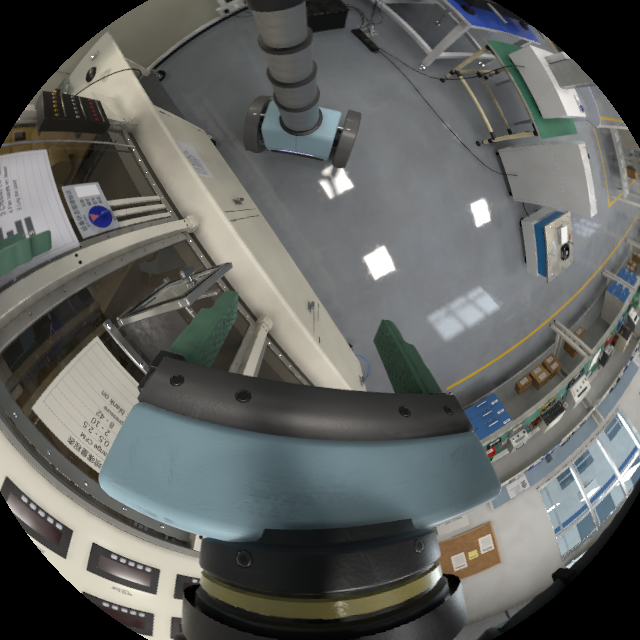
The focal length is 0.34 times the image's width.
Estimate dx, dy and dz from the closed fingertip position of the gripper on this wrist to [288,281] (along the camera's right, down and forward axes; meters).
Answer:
(-0.136, -0.173, 0.822)

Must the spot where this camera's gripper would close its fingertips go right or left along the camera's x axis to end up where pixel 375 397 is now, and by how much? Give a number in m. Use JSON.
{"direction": "right", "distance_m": 0.025}

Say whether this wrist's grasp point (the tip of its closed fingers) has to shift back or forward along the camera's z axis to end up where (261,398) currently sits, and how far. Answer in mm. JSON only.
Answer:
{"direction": "back", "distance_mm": 96}

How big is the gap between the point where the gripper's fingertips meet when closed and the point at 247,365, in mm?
425

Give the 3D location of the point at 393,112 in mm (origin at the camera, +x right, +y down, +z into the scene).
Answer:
(468, -1322, 889)

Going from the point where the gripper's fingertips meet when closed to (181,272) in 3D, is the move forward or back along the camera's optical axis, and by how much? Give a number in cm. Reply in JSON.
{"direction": "forward", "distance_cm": 13.1}

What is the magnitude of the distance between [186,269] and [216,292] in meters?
0.06

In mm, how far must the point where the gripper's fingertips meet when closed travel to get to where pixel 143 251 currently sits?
457

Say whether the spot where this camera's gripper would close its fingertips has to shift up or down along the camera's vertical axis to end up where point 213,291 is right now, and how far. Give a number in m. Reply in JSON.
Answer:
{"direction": "up", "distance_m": 0.044}

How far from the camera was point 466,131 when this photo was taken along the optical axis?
0.89 m

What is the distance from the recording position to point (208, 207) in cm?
55.6

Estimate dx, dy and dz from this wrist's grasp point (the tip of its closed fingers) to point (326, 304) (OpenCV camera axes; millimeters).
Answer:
(53, -109, 1410)

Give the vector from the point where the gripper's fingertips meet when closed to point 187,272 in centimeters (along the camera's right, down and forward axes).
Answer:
(-20.2, -7.3, 14.3)

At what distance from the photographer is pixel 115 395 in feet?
0.67

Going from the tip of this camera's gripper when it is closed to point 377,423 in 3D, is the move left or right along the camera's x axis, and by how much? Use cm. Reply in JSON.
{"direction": "right", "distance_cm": 2.4}

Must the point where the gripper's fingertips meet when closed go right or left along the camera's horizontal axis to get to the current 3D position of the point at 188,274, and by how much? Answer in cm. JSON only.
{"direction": "left", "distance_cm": 20.1}

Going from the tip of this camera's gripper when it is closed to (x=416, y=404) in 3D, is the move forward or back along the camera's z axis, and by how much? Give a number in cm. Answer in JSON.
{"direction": "back", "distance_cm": 8.5}

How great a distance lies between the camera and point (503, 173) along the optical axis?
1.00 meters
